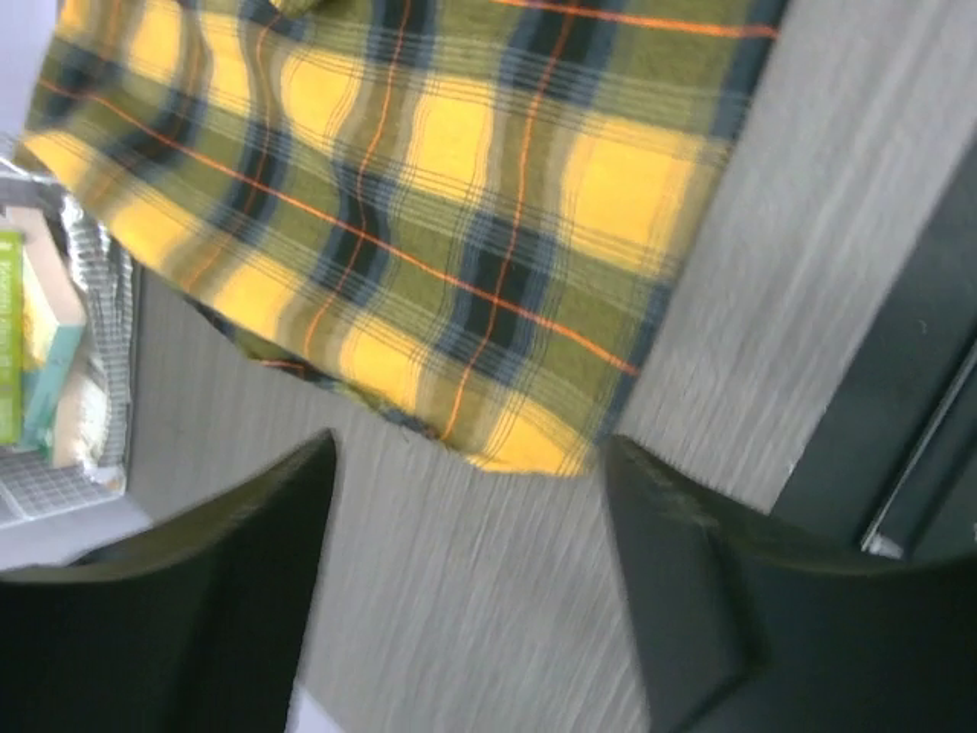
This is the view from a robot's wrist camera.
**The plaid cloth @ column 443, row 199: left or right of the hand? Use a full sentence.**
Relative to the end effector, the plaid cloth @ column 443, row 199 falls on the left.

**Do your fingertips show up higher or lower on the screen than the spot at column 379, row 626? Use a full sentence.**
In the photo, the fingertips appear higher than the spot at column 379, row 626.

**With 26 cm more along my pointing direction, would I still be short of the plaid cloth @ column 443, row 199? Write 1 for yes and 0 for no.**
0

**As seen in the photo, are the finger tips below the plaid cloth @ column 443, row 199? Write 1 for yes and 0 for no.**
1.

